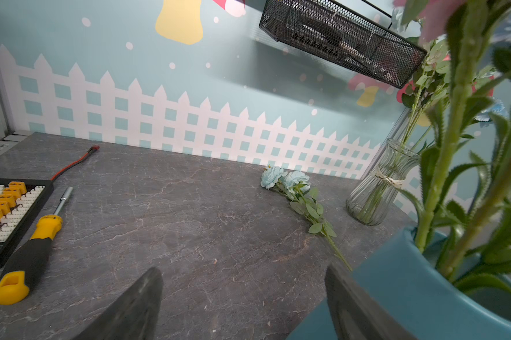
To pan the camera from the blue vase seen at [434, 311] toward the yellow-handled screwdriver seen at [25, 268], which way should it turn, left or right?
left
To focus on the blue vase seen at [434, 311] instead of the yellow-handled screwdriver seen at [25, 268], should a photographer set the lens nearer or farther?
nearer
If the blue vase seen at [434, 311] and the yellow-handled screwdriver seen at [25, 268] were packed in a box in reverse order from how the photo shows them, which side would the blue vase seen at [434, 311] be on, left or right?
left
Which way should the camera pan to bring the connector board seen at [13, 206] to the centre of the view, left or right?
left
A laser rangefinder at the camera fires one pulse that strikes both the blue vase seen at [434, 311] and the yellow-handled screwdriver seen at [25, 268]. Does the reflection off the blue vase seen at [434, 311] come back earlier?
yes
